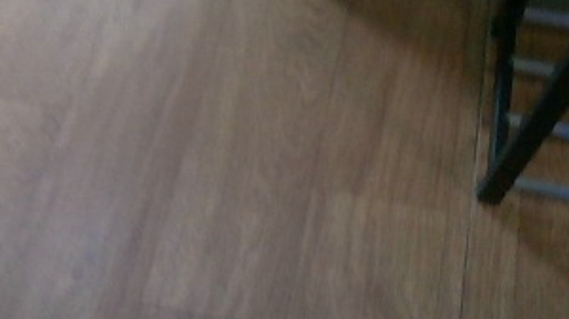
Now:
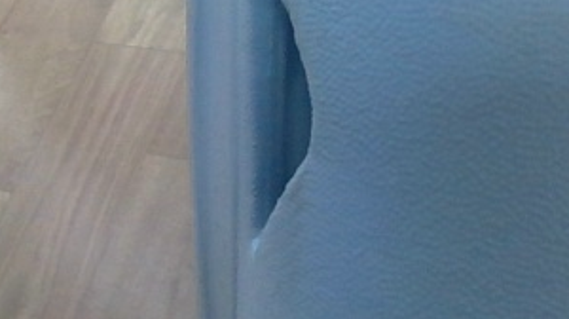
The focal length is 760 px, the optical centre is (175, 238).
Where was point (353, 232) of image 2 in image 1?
moved
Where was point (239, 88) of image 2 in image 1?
moved
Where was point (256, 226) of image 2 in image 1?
moved
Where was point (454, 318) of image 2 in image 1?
moved
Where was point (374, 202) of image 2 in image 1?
moved
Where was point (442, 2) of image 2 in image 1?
out of view
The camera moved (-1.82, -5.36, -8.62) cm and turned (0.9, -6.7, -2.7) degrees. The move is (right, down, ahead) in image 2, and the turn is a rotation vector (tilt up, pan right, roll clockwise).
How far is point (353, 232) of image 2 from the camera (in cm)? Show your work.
Same point in image 1: it moved, so can't triangulate
Depth ~ 6.7 cm
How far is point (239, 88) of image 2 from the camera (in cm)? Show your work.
Same point in image 1: it moved, so can't triangulate
Depth ~ 8.6 cm
